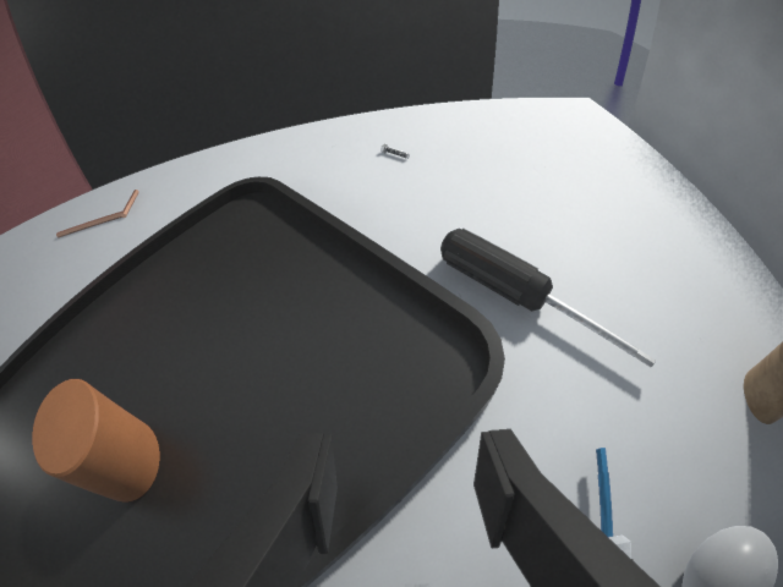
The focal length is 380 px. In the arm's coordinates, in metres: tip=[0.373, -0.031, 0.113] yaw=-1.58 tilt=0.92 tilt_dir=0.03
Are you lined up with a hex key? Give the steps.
Hex key: at (102, 219)
Where the gripper would land if lowered vertically: (407, 478)
Offset right in the image ≈ -0.238 m
Offset up in the image ≈ 0.176 m
Image right, in the arm's axes = (cos(yaw), sin(yaw)) = (cos(-1.58), sin(-1.58)) = (-0.009, -1.000)
Image up, in the arm's axes = (-sin(yaw), cos(yaw)) = (1.000, -0.009)
Move = offset right × image right + offset up × image up = -0.238 × (-0.009, -1.000) + 0.176 × (1.000, -0.009) = (0.178, 0.236) m
Target = tip + move = (0.373, -0.031) + (0.178, 0.236) = (0.551, 0.205) m
Length of the move = √(0.178² + 0.236²) = 0.296 m
Lined up (within 0.02 m)? 0.296 ≥ 0.02, so no
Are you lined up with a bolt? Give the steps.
Bolt: at (395, 152)
Where the gripper would land if lowered vertically: (407, 478)
Offset right in the image ≈ 0.000 m
Offset up in the image ≈ 0.214 m
Image right, in the arm's axes = (cos(yaw), sin(yaw)) = (cos(-1.58), sin(-1.58)) = (-0.009, -1.000)
Image up, in the arm's axes = (-sin(yaw), cos(yaw)) = (1.000, -0.009)
Move = offset right × image right + offset up × image up = 0.000 × (-0.009, -1.000) + 0.214 × (1.000, -0.009) = (0.214, -0.002) m
Target = tip + move = (0.373, -0.031) + (0.214, -0.002) = (0.587, -0.033) m
Length of the move = √(0.214² + (-0.002)²) = 0.214 m
Lined up (within 0.02 m)? 0.214 ≥ 0.02, so no
